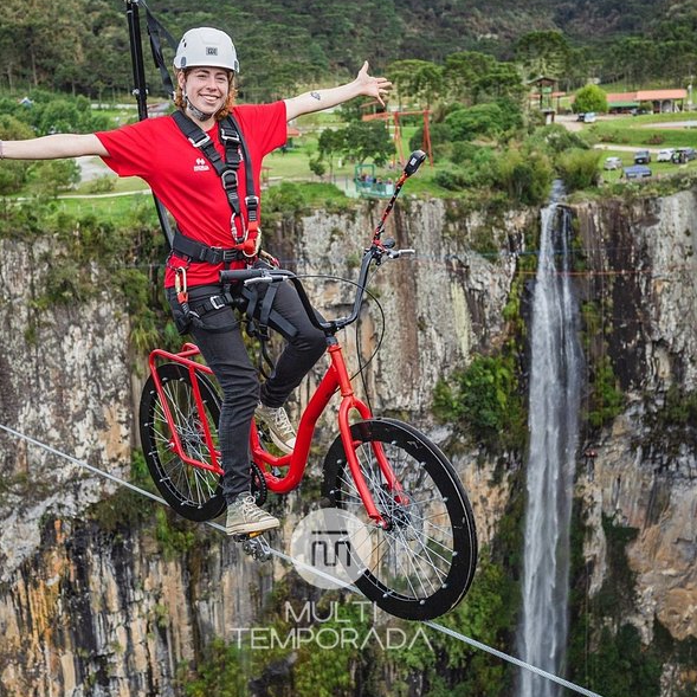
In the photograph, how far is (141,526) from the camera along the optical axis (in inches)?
567

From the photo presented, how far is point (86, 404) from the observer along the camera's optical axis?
45.4 ft

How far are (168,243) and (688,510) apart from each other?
590 inches

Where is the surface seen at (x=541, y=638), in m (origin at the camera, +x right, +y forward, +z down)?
(3.60, 17.56, 5.41)

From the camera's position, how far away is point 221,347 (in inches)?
177

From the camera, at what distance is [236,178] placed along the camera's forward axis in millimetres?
4341

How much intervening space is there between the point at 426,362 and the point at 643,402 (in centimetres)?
428

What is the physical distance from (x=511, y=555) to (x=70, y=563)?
25.7ft

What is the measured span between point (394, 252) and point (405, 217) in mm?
11072

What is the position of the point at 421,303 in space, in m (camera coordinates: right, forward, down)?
(1.23, 15.71, -0.75)

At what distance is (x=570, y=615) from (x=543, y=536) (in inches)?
69.2

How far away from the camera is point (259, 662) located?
49.9 ft

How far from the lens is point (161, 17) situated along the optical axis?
28.0 m

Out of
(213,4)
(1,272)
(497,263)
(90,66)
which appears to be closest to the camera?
(1,272)

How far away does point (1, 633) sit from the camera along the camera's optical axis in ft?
45.2

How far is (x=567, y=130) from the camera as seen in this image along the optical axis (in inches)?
760

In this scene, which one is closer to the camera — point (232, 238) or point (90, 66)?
point (232, 238)

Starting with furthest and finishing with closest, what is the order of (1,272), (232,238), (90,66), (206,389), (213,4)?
(213,4) > (90,66) > (1,272) > (206,389) > (232,238)

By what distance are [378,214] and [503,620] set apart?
764cm

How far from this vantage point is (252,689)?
15169mm

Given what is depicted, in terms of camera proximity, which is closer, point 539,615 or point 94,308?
point 94,308

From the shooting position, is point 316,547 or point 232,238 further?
point 316,547

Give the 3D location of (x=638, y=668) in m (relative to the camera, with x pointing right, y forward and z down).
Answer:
(5.49, 17.87, 6.05)
